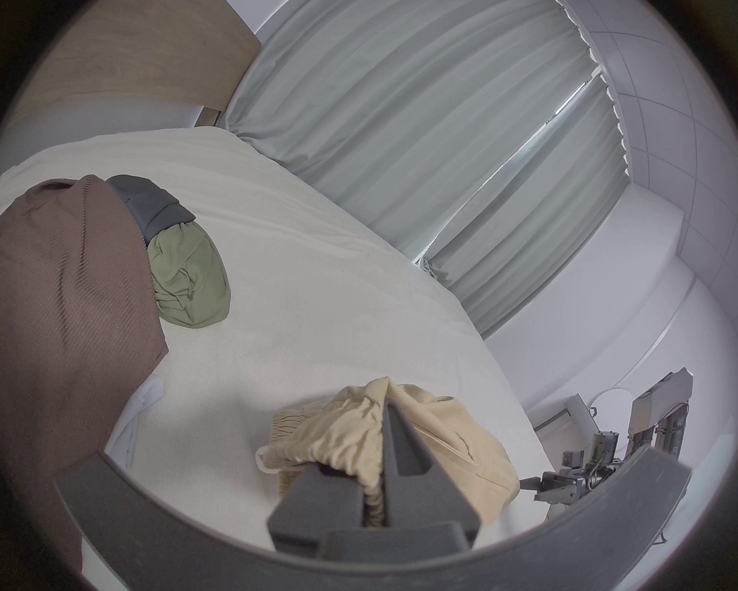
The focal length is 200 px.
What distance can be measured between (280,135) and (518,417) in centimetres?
173.2

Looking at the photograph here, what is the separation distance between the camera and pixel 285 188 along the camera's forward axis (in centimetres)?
65.4

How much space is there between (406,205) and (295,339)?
109.6cm

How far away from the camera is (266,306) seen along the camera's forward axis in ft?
0.85

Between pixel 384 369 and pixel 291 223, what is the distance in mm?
417

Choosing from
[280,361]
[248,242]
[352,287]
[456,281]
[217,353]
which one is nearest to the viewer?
[217,353]

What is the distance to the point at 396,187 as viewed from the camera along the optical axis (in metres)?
1.04

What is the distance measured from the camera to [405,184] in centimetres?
103.3

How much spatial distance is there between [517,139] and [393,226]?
3.308 ft

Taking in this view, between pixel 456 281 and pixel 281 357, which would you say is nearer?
pixel 281 357

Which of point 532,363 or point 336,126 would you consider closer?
point 336,126

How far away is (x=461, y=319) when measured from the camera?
1123mm

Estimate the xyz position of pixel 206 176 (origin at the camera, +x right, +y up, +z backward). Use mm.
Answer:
(-385, 284, -344)

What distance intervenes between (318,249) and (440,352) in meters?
0.45

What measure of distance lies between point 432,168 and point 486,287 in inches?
44.04

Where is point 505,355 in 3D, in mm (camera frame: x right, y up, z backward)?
(1401, -609, -1760)

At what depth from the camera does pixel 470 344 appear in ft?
2.88

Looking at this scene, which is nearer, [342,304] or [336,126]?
[342,304]

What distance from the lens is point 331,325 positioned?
32.7cm

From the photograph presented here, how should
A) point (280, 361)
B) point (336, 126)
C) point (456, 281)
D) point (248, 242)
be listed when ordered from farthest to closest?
point (456, 281) > point (336, 126) > point (248, 242) > point (280, 361)

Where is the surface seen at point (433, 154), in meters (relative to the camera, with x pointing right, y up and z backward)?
(0.356, 0.780, -0.930)

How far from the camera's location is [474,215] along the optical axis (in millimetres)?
1174

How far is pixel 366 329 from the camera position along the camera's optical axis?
0.39 meters
